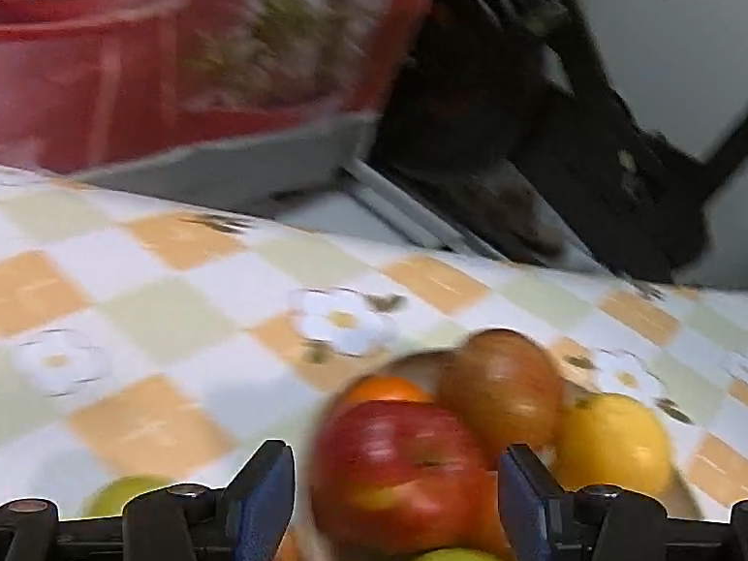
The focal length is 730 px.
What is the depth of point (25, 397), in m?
0.267
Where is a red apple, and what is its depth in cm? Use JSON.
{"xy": [398, 474], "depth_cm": 23.1}
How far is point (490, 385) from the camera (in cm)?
28.7
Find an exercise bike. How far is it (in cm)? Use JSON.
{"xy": [480, 133], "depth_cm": 126.1}
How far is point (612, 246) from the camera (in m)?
1.187
